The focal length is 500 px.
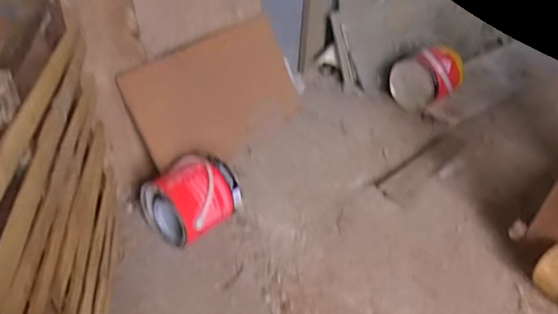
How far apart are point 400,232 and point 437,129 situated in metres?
0.474

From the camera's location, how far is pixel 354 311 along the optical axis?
36.99 inches

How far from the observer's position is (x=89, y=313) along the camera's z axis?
0.727m

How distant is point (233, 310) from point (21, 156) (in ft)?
1.774

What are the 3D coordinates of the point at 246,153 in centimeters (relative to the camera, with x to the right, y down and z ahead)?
(-8.4, -1.0, 128.3)

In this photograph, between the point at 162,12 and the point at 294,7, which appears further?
the point at 294,7

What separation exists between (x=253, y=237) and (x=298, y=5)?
83.4 centimetres

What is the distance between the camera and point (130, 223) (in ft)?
3.616

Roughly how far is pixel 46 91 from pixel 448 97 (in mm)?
1182

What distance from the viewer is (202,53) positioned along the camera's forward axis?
1.281m

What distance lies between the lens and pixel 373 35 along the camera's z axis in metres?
1.725

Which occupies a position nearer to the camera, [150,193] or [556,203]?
[556,203]

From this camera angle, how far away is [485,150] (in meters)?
1.344

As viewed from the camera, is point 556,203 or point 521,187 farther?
point 521,187

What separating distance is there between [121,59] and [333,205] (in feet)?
1.886

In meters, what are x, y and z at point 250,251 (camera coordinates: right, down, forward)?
(-0.060, 0.200, 1.060)

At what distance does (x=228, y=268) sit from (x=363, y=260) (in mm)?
276

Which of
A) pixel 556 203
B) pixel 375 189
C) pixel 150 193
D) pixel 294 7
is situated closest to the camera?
pixel 556 203

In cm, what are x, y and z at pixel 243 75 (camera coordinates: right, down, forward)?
(-9.8, -22.2, 136.5)

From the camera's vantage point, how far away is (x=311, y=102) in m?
1.512

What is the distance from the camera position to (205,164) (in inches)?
42.34

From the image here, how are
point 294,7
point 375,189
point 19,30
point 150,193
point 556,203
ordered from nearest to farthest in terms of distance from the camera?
point 19,30 → point 556,203 → point 150,193 → point 375,189 → point 294,7

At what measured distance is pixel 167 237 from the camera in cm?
108.9
